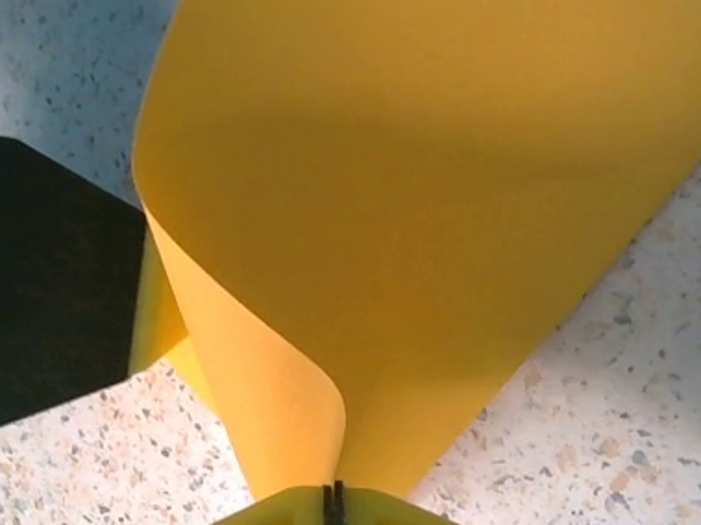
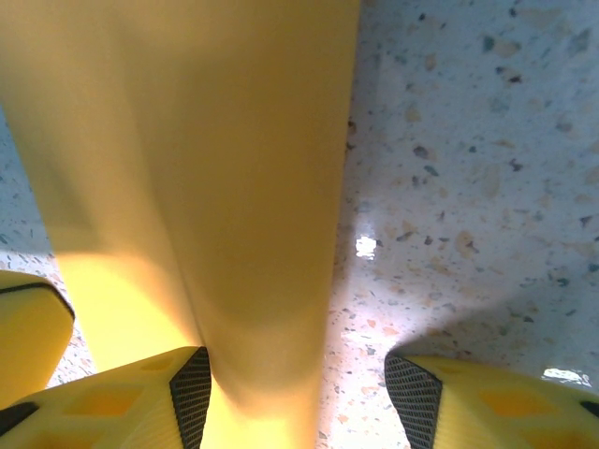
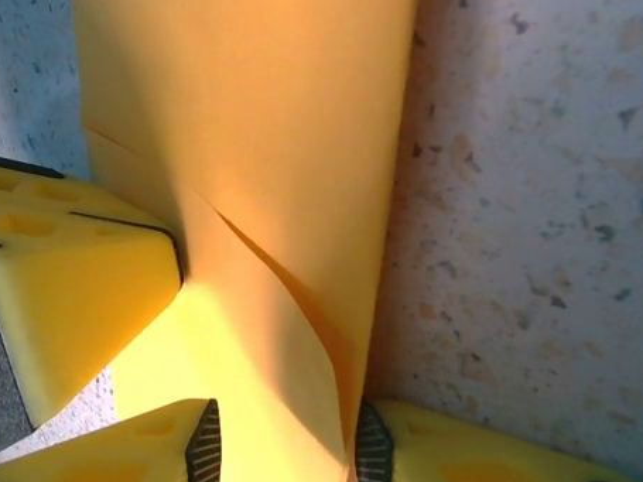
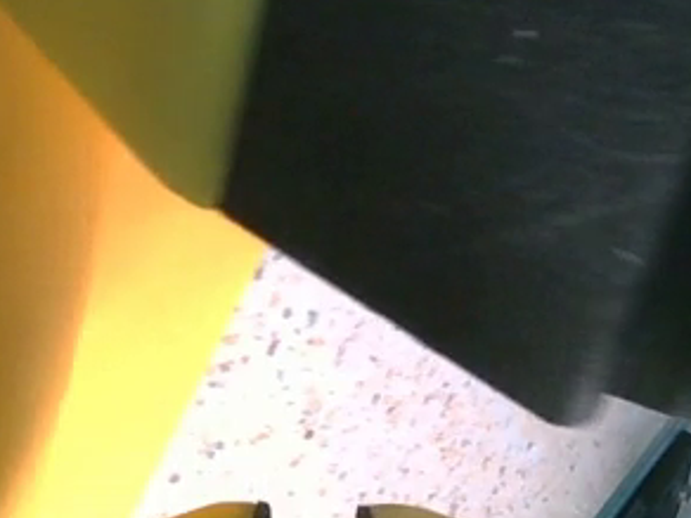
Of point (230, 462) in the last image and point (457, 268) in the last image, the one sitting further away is point (230, 462) in the last image.
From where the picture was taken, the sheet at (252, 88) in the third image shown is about 0.089 metres away.
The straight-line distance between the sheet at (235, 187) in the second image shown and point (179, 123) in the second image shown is 0.017 metres.
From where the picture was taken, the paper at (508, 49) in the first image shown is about 0.150 metres away.
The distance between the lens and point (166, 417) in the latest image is 0.133 metres.
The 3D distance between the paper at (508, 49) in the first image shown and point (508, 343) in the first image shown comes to 0.061 metres.
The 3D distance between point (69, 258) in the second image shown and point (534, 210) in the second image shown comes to 0.122 metres.
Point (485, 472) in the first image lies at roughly 0.161 metres from the camera.
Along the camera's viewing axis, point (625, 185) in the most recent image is 0.061 metres out.
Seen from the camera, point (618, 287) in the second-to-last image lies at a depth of 0.063 metres.
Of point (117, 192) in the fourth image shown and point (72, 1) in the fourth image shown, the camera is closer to point (72, 1) in the fourth image shown.
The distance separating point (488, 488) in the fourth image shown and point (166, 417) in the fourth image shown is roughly 0.160 metres.
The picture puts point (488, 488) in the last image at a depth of 0.272 metres.
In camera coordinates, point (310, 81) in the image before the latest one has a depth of 0.081 metres.
